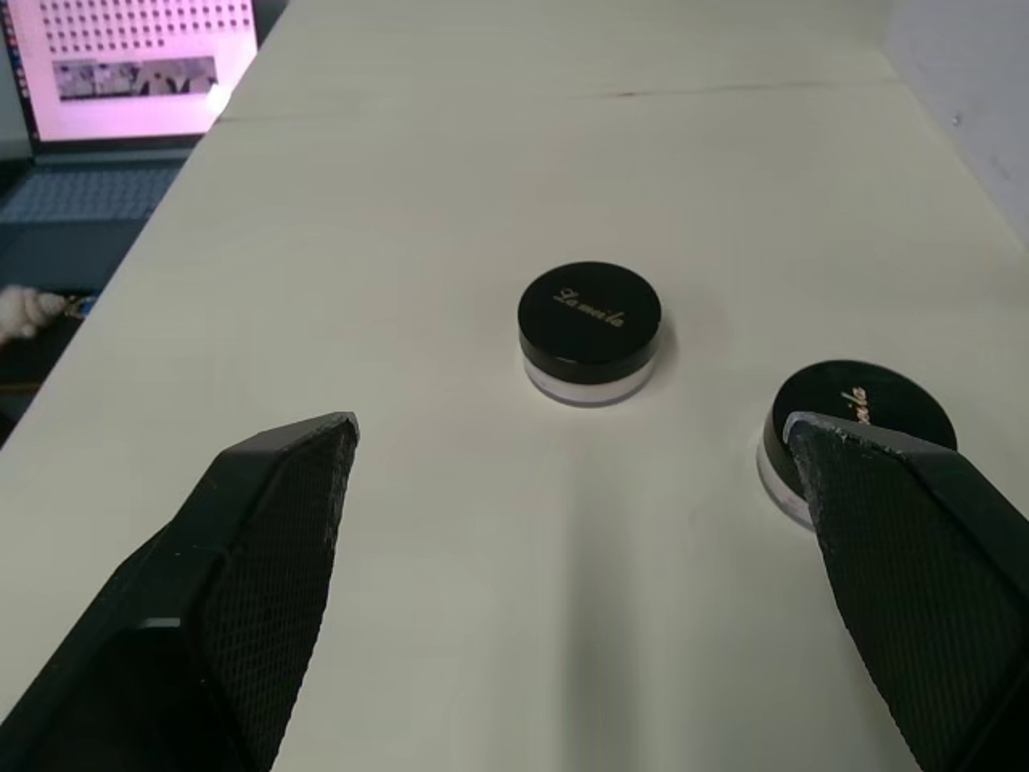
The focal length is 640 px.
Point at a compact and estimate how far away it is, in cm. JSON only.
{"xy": [587, 314], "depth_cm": 23.1}
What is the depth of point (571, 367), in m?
0.221
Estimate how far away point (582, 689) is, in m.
0.173
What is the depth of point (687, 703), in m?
0.166
